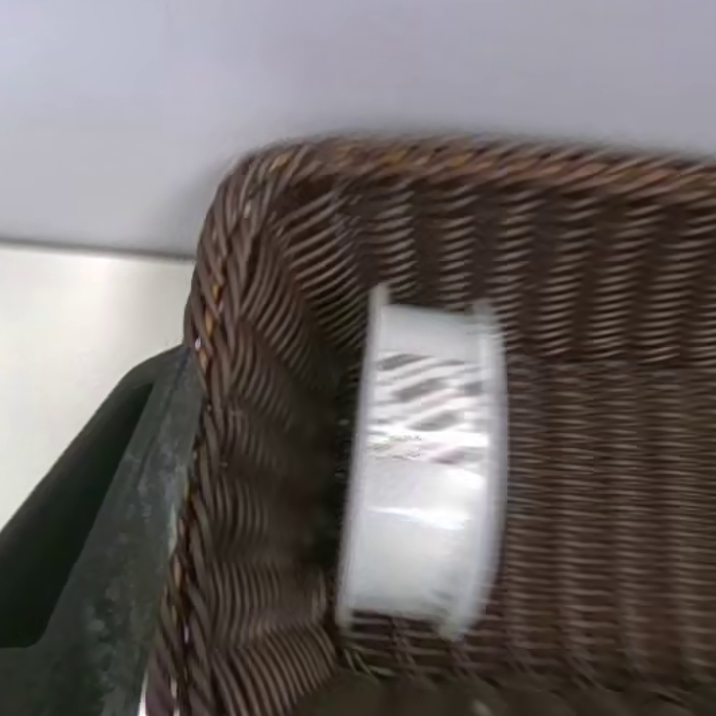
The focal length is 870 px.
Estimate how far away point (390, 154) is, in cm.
27.6
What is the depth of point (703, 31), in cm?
22.9
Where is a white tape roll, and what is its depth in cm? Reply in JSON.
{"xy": [423, 477], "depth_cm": 23.7}
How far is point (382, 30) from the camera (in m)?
0.240
